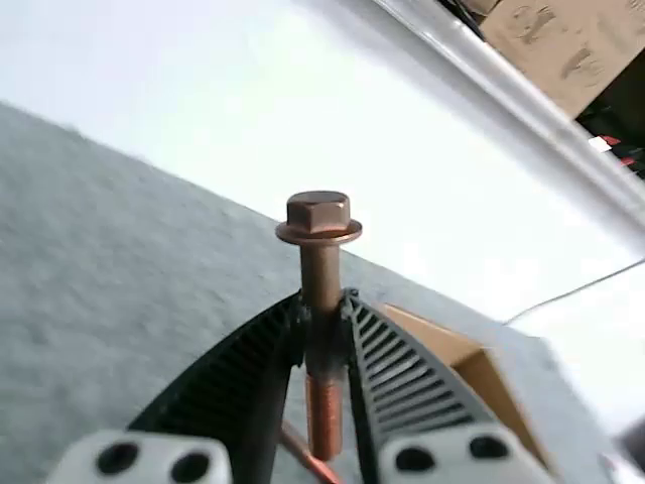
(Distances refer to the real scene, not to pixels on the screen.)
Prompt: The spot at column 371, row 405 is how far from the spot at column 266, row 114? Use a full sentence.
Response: The Euclidean distance from the spot at column 266, row 114 to the spot at column 371, row 405 measures 0.385 m.

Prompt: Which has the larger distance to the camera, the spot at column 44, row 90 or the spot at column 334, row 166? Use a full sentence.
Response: Of the two, the spot at column 44, row 90 and the spot at column 334, row 166, the farther is the spot at column 334, row 166.

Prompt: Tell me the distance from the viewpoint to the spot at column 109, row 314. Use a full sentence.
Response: The spot at column 109, row 314 has a depth from the camera of 0.277 m.

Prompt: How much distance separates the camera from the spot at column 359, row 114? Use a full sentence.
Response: In camera coordinates, the spot at column 359, row 114 has a depth of 0.455 m.

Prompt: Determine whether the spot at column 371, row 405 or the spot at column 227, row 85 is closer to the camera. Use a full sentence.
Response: Looking at the spot at column 371, row 405 and the spot at column 227, row 85, the camera sits closer to the spot at column 371, row 405.

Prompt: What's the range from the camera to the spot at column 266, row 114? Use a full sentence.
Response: Measured from the camera, the spot at column 266, row 114 is 0.433 m away.

